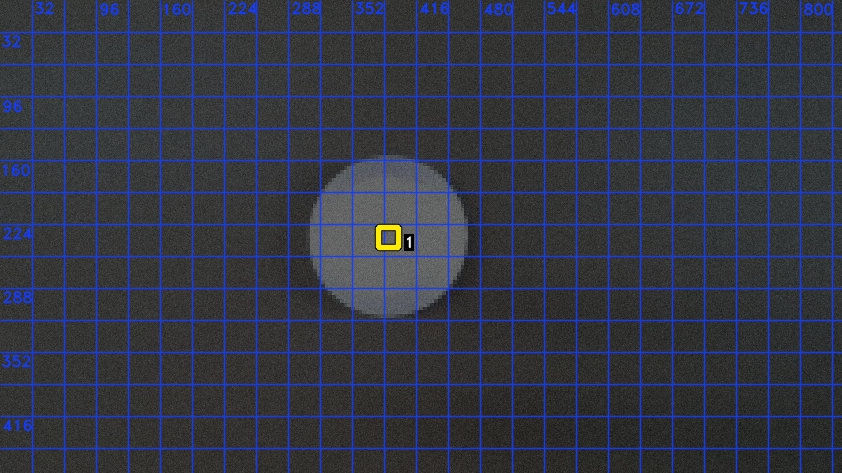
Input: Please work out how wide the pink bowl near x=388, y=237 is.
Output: 0.124 metres
